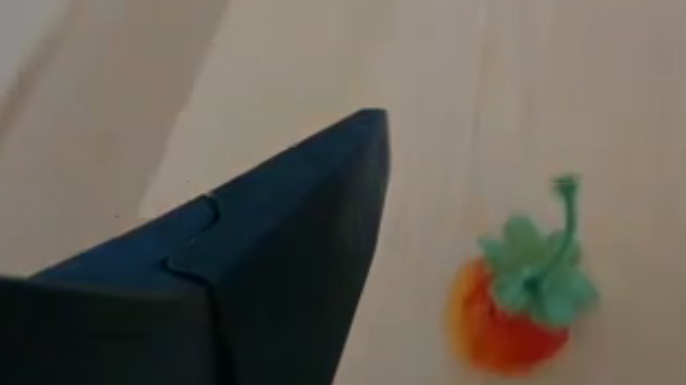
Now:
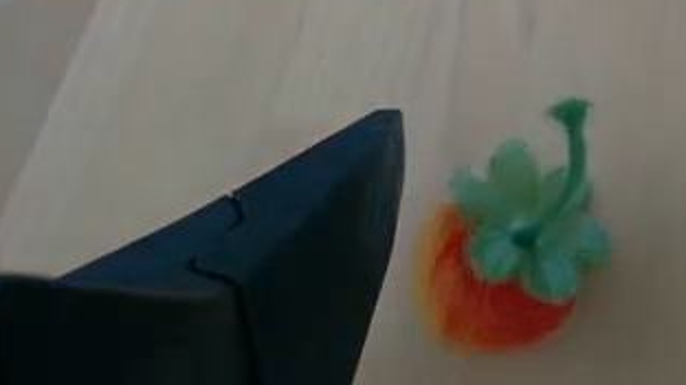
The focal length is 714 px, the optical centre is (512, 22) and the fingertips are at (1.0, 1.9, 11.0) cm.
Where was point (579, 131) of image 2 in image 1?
[573, 199]
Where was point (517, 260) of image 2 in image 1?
[527, 299]
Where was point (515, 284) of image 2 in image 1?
[526, 317]
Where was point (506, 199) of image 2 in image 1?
[518, 254]
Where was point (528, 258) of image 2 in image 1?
[535, 297]
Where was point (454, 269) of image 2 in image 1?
[479, 308]
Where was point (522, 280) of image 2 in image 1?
[531, 314]
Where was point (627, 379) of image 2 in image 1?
out of view
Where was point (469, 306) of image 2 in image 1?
[491, 337]
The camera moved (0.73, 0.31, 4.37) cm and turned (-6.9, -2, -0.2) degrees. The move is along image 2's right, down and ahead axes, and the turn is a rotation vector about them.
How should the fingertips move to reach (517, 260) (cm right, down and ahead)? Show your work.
Match in image 1: (527, 299)
Lens distortion: small
Without the rotation = (527, 299) rotated by (6.9, 2, 0.2) degrees = (550, 204)
Parallax in y = 204 - 260 = -56 px
Pixels from centre = 204 - 22 = 182 px
Depth = (focal length * move down - pixels from centre * move ahead) / parallax = (714 * 0.31 - 182 * 4.37) / (-56) = (221.34 - 795.34) / (-56) = -574 / (-56) = 10.2 cm
Right of the camera = (x - centre x) * depth / focal length = (517 - 512) * 10.2 / 714 = 0.1 cm
Down from the camera = (y - centre y) * depth / focal length = (260 - 22) * 10.2 / 714 = 3.4 cm
From the fingertips = (right, down, depth) - fingertips = (0.1, 3.4, 10.2) - (1.0, 1.9, 11.0) = (-0.9, 1.5, -0.8) cm
Between the fingers? maybe
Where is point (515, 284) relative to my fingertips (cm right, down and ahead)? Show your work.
Match in image 1: (526, 317)
Lens distortion: small
Without the rotation = (526, 317) rotated by (6.9, 2, 0.2) degrees = (549, 221)
Parallax in y = 221 - 284 = -63 px
Pixels from centre = 221 - 22 = 199 px
Depth = (focal length * move down - pixels from centre * move ahead) / parallax = (714 * 0.31 - 199 * 4.37) / (-63) = (221.34 - 869.63) / (-63) = -648.29 / (-63) = 10.3 cm
Right of the camera = (x - centre x) * depth / focal length = (515 - 512) * 10.3 / 714 = 0.0 cm
Down from the camera = (y - centre y) * depth / focal length = (284 - 22) * 10.3 / 714 = 3.8 cm
From the fingertips = (right, down, depth) - fingertips = (0.0, 3.8, 10.3) - (1.0, 1.9, 11.0) = (-1.0, 1.9, -0.7) cm
Between the fingers? maybe
